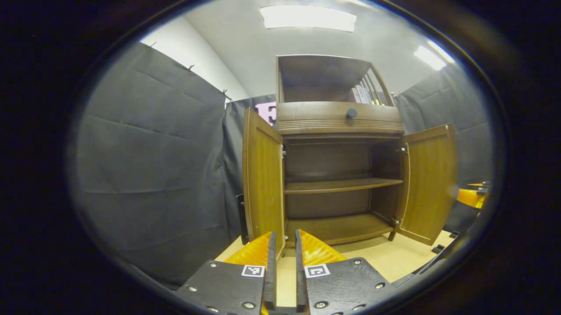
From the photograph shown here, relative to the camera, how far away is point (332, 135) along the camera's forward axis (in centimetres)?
41.5

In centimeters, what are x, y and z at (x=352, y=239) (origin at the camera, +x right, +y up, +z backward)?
(28.5, -35.7, -41.2)

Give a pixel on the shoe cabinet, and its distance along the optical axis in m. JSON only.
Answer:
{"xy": [337, 175], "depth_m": 0.685}

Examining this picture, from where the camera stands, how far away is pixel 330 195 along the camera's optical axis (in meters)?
0.71

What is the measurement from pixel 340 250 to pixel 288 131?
1.795 ft

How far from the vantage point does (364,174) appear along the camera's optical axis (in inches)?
26.99

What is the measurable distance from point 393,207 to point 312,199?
1.411 feet

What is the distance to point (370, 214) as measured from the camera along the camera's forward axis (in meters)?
0.61

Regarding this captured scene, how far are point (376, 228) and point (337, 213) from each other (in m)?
0.28

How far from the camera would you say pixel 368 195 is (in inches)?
26.79

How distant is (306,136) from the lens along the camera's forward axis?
16.70 inches

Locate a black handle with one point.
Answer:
(242, 218)

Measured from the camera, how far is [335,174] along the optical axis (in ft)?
2.25

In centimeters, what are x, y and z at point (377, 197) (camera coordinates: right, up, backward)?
(51.2, -22.3, -57.9)

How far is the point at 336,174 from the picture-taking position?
68.6 centimetres
